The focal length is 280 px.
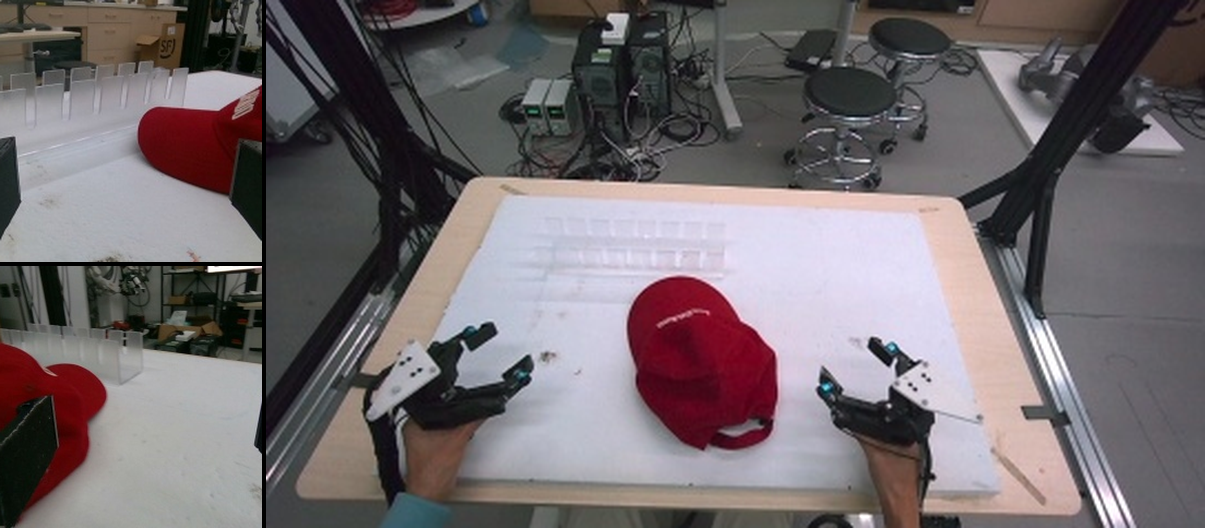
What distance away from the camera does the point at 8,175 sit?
8.8cm

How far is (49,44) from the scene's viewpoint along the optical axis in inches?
97.67

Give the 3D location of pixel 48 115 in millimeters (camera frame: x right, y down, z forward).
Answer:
(-81, -15, 272)

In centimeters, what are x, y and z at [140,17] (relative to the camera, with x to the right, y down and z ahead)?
(8.9, -126.2, 322.3)

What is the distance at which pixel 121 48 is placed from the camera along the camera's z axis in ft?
10.622

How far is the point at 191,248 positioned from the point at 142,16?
10.959ft

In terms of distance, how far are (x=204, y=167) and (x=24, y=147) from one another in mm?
166

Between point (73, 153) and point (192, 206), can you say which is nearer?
point (192, 206)

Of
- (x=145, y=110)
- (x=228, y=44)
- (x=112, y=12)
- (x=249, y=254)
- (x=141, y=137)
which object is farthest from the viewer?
(x=228, y=44)

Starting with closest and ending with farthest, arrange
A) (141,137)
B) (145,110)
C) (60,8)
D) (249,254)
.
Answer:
(249,254)
(141,137)
(145,110)
(60,8)

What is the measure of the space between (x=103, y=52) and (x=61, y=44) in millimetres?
582

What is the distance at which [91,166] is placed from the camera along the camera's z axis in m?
0.265

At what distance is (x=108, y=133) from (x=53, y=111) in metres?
0.083

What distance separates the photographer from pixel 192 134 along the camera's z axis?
9.96 inches

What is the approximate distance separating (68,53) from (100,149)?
8.850ft

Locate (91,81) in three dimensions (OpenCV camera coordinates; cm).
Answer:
(-4.1, -5.1, 29.4)

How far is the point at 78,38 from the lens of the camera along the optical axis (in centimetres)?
286.8

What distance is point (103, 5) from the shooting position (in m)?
2.908

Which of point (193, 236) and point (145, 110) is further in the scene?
point (145, 110)

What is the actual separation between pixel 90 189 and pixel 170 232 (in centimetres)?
7.3

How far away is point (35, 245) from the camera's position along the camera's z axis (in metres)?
0.169

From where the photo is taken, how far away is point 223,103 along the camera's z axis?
1.597 feet
